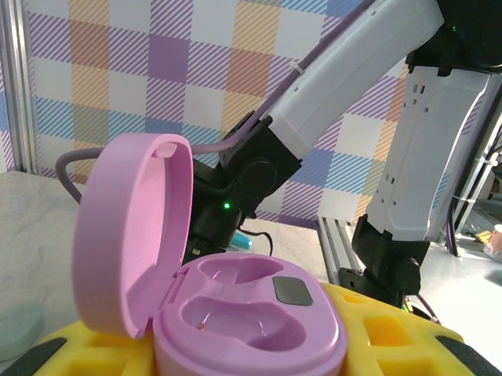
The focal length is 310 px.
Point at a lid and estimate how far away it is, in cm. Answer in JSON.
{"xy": [122, 265], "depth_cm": 5.0}
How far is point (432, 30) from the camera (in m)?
0.27
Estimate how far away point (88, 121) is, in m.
0.73
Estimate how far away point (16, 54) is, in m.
0.66
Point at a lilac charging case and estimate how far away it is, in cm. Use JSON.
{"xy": [223, 312], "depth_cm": 6.8}
